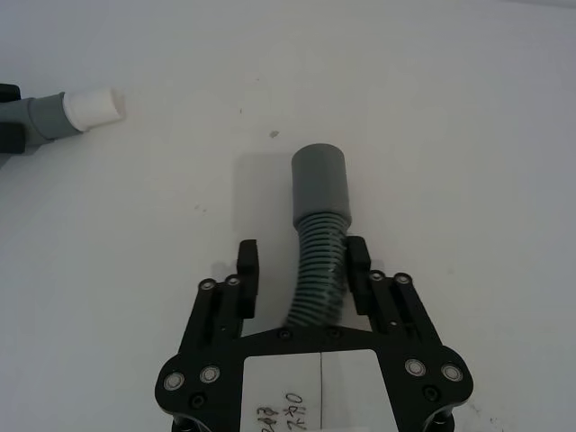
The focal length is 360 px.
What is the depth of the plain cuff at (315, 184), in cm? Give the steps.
Physical size ≈ 2.7 cm
Opposite edges: (292, 185), (346, 184)
Apparent size = √((346 - 292)² + (185 - 184)²) = 54 px
Distance from the camera = focal length × physical size / apparent size = 360 × 2.7 / 54 = 18.0 cm
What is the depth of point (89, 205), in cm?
19.7
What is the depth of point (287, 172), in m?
0.196
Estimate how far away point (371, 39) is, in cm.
24.0
